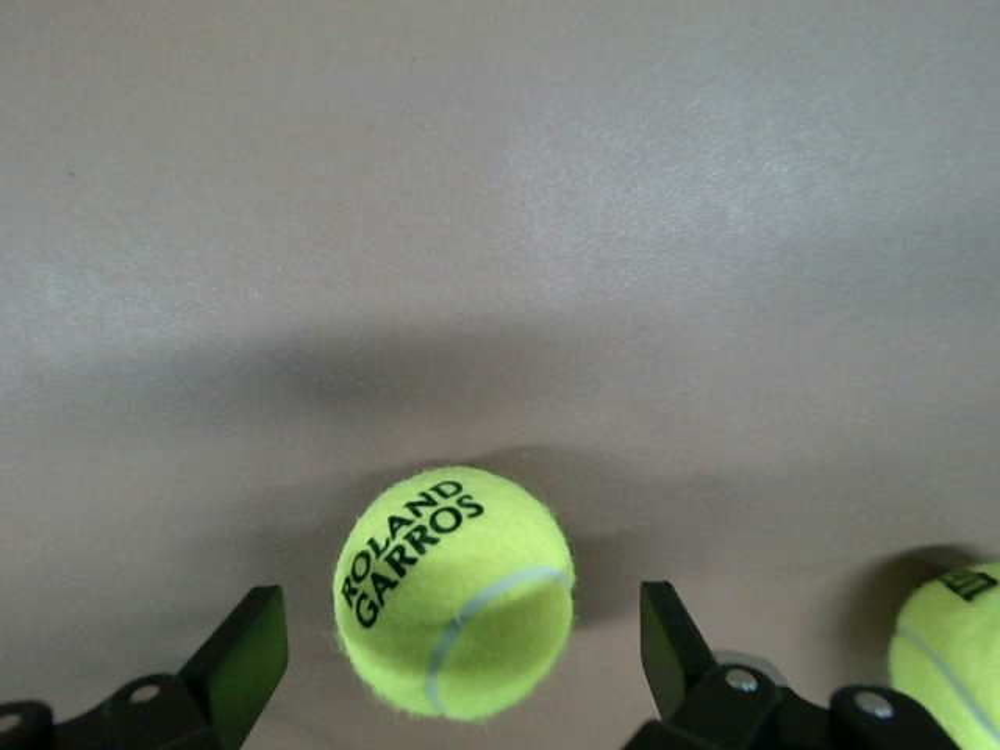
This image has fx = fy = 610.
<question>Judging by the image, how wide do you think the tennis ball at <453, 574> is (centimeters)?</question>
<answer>6.1cm</answer>
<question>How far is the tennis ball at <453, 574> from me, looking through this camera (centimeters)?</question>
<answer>14.3cm</answer>
